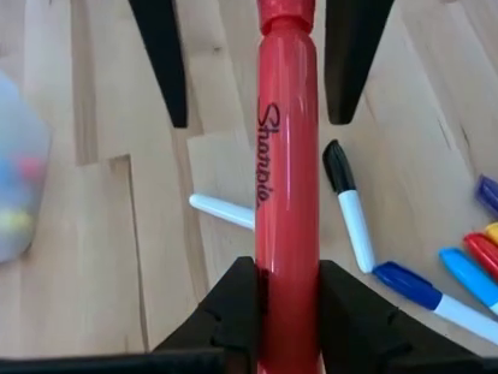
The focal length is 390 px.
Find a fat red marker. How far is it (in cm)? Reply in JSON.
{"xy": [288, 146], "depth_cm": 9.9}
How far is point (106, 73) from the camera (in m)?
0.319
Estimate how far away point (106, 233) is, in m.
0.270
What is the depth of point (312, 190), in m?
0.100
